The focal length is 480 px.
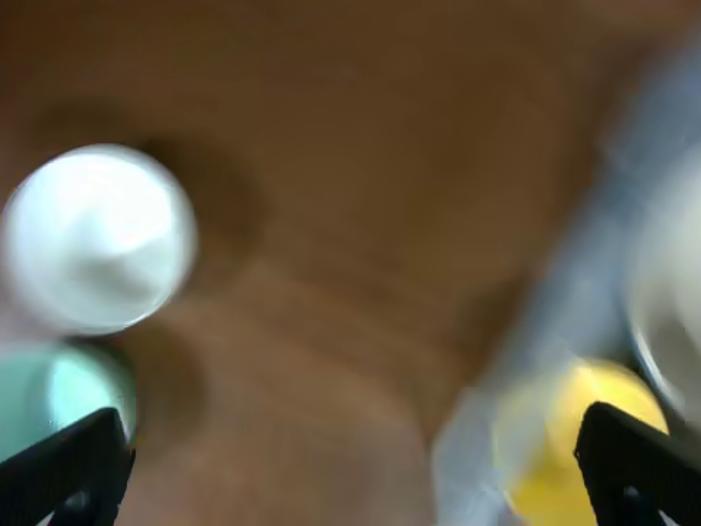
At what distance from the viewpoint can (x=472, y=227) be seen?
0.36 meters

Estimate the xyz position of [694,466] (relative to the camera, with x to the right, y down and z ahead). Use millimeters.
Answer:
(49, 29, 65)

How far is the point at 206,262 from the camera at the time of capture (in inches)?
14.35

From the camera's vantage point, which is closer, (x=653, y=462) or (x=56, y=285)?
(x=653, y=462)

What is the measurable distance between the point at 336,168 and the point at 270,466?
238 millimetres

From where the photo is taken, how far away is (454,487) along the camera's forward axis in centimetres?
37.3

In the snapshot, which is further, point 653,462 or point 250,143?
point 250,143

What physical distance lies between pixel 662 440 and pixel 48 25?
44.4cm

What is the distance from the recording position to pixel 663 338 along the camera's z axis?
339 mm

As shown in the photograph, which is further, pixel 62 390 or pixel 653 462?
pixel 62 390

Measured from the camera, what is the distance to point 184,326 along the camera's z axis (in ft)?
1.21

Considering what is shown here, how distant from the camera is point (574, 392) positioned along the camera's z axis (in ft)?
1.09

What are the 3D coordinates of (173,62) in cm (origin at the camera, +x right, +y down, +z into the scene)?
(-13.3, -15.0, 35.6)

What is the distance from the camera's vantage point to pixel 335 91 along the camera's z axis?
1.167ft

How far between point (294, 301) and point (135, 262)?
0.12 m

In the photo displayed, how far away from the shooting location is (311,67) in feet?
1.16

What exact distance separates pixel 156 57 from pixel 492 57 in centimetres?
25.2

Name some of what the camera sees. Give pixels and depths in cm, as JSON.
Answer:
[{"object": "white bowl", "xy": [100, 237], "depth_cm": 36.0}, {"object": "teal bowl", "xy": [29, 417], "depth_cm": 37.0}]
